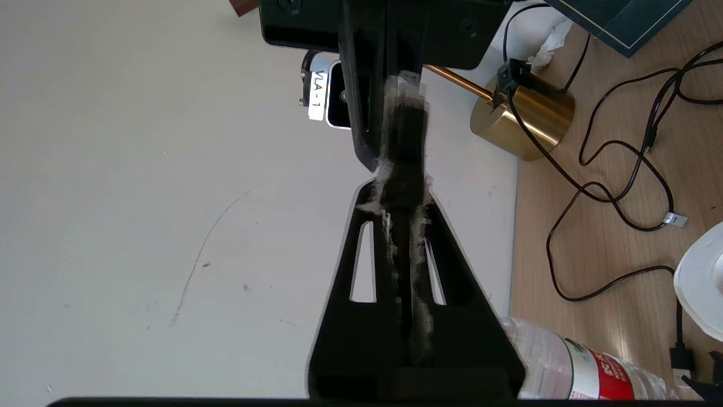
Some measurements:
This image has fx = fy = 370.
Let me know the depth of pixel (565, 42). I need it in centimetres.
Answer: About 62.5 cm from the camera.
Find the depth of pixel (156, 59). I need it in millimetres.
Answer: Close to 460 mm.
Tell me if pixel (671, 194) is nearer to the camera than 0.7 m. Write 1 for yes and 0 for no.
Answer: 1
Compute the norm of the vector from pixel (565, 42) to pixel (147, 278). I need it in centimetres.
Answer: Close to 72.1 cm.
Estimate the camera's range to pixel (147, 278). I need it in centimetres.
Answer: Looks like 36.2 cm.
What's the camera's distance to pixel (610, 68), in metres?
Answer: Its depth is about 0.504 m.
